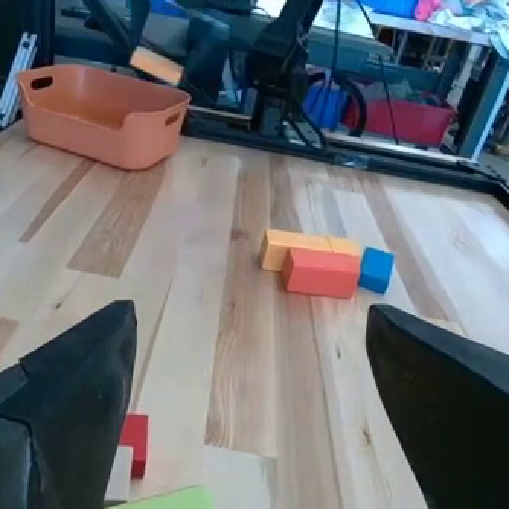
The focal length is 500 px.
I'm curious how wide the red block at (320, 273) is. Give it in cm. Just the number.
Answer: 3.9
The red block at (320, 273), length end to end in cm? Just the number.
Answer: 6.6
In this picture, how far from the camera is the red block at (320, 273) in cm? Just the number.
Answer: 43.3
